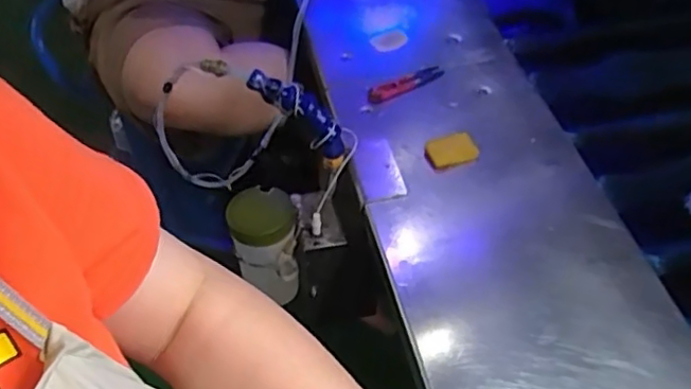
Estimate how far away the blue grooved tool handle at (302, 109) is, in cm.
67.2
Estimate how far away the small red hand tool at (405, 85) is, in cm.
77.9
